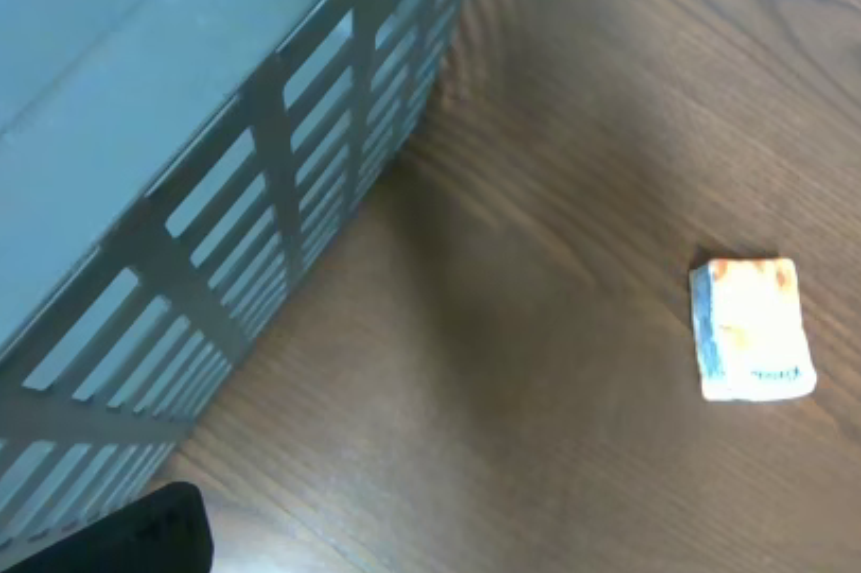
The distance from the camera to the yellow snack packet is 36cm.
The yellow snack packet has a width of 6cm.
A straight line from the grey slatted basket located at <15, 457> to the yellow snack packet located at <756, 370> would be 31cm long.
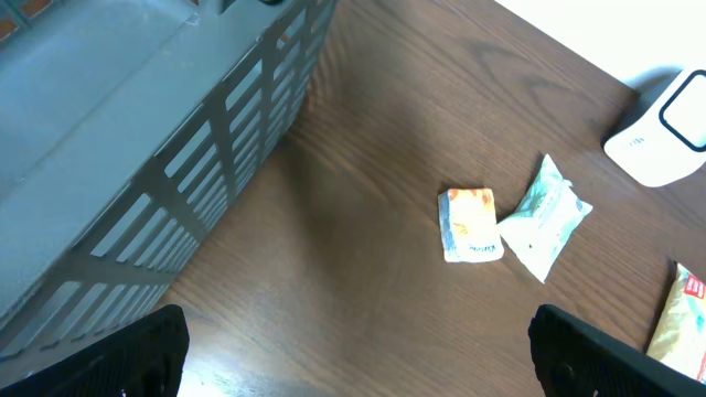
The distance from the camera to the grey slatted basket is 9cm.
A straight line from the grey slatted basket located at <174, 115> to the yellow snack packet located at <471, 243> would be 32cm long.
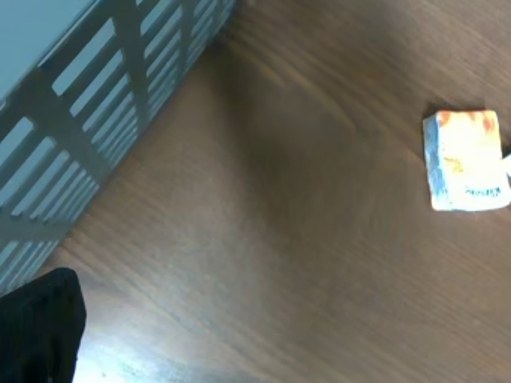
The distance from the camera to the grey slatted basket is 14cm.
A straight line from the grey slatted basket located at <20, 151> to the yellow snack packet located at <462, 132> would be 30cm long.
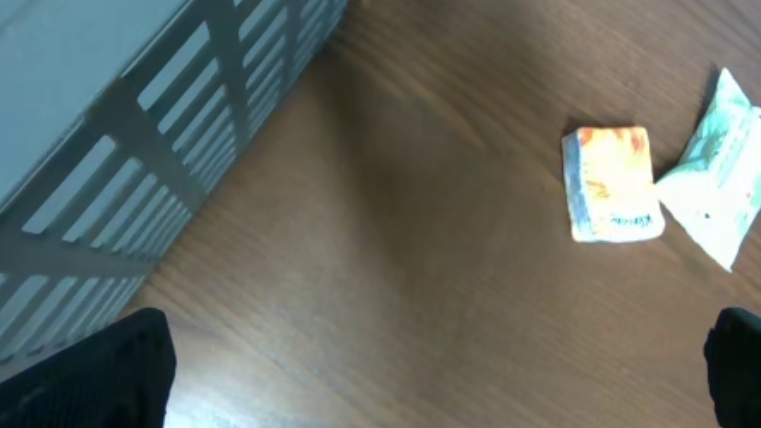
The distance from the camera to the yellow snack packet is 37cm.
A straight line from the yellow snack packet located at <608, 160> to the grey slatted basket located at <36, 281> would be 31cm long.
